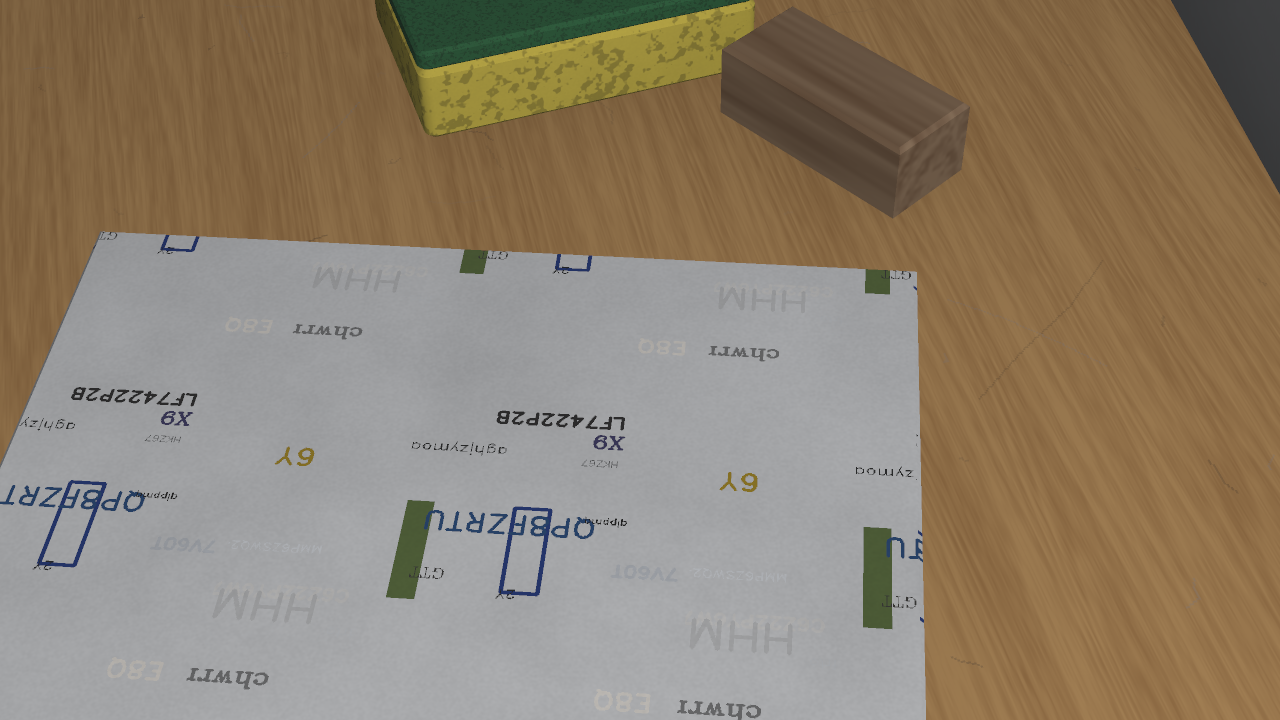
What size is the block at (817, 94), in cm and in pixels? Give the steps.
Real span: about 6.9 cm
Opposite edges: (732, 43), (952, 175)
Apparent span = sqrt((952 - 732)^2 + (175 - 43)^2) = 257 px
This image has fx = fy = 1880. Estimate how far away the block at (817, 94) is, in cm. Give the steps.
Distance from the camera = focal length * real span / apparent span = 1880 * 6.9 / 257 = 50.5 cm
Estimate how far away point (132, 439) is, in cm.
35.2
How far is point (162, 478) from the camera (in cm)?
34.6
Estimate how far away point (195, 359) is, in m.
0.367
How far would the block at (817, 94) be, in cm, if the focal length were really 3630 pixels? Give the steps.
Distance from the camera = focal length * real span / apparent span = 3630 * 6.9 / 257 = 97.5 cm
